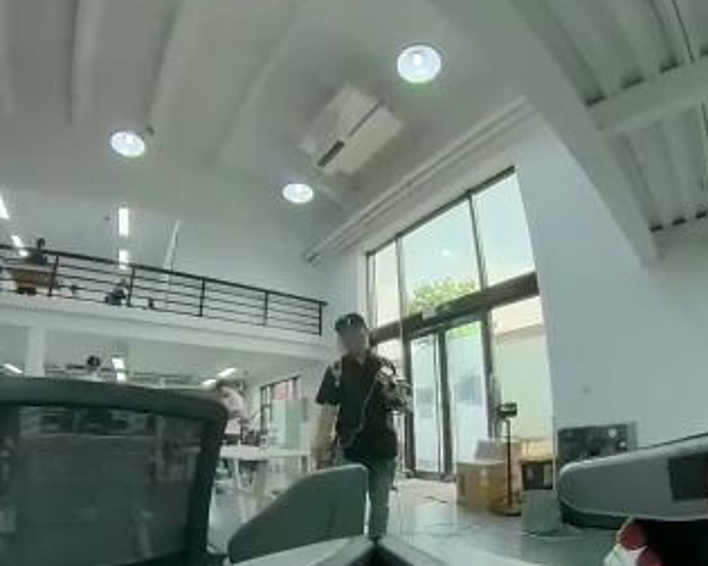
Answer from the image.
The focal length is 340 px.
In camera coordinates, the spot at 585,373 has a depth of 3.039m.
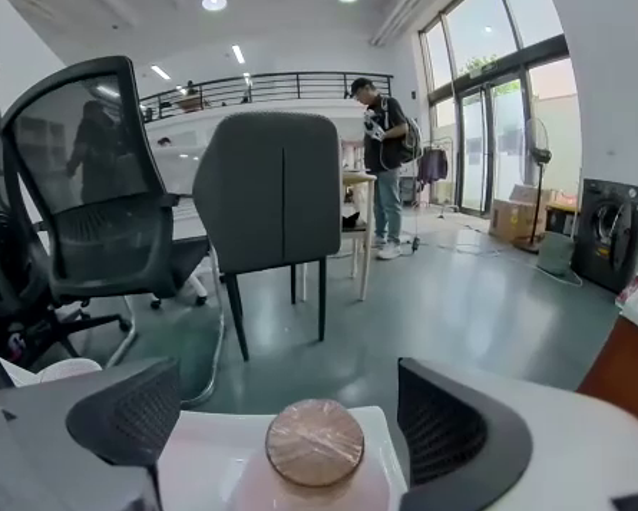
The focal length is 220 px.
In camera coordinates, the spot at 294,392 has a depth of 0.654m.
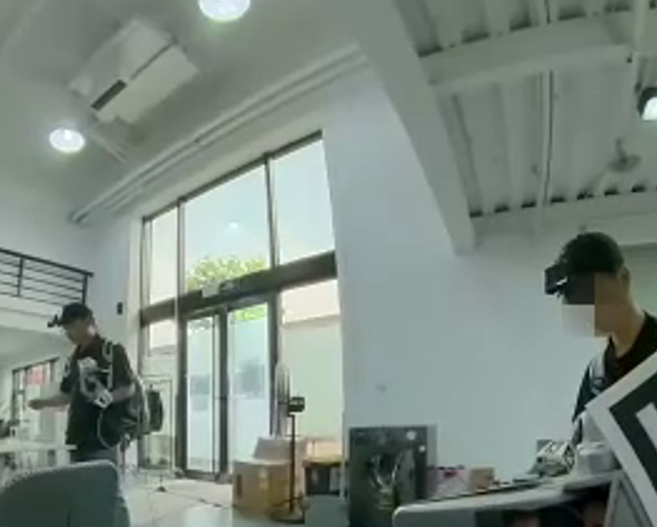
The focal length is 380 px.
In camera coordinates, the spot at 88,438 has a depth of 1.474m.
